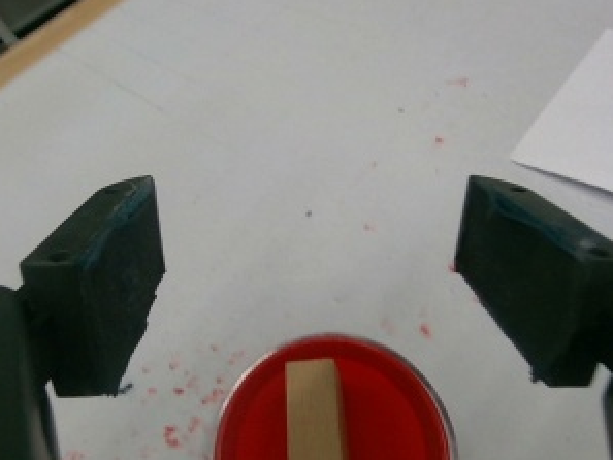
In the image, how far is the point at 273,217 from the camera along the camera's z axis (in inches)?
8.55

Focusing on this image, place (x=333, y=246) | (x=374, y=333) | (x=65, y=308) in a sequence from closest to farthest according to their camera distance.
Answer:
(x=65, y=308)
(x=374, y=333)
(x=333, y=246)

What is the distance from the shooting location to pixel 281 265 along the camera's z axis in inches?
7.94

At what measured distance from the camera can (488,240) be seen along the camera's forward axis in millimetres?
101

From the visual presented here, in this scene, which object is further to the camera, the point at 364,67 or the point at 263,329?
the point at 364,67

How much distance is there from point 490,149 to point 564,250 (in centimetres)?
14.7

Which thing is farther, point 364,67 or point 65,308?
point 364,67

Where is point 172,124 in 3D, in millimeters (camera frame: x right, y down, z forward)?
(-83, -65, 272)

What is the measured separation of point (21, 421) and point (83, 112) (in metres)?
0.29

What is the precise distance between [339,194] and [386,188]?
0.02 m

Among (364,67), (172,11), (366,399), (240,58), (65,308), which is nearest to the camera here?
(65,308)

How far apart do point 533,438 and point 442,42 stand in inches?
8.34

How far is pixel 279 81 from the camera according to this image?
0.28m

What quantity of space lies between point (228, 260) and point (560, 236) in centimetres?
15.1

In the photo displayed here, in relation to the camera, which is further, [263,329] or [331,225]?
[331,225]

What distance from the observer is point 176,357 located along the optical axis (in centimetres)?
18.6

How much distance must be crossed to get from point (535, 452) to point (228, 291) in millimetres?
129

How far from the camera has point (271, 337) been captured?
0.18m

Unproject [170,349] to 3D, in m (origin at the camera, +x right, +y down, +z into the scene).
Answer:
(-0.058, 0.051, 0.188)

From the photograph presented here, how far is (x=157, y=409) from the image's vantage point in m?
0.17

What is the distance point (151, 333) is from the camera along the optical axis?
0.637 feet

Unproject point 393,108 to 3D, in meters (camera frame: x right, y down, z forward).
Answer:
(0.046, -0.065, 0.243)

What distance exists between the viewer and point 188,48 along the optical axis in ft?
1.04
